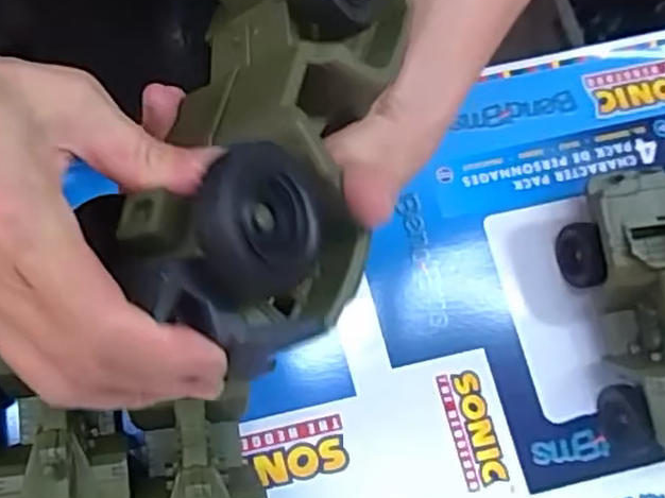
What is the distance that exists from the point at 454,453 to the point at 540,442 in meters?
0.061

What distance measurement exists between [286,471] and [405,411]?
92 millimetres

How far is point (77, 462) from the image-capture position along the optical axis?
1.275 feet

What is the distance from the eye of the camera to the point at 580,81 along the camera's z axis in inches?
23.58

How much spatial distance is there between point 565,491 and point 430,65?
32.9cm

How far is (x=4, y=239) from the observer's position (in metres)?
0.182

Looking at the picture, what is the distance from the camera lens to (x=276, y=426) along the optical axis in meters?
0.487

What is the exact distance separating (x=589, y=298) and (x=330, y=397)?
0.198m

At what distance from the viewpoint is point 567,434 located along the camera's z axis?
0.531 metres

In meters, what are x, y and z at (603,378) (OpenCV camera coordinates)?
(0.182, 0.091, 0.536)

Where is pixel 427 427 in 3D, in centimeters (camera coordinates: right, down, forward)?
(6.2, 12.3, 50.8)

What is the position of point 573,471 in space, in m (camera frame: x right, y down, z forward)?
(0.159, 0.153, 0.522)

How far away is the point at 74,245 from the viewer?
7.43 inches

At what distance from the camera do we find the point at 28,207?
18.5 centimetres

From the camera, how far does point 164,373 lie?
205mm

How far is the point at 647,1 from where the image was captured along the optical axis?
1.238m
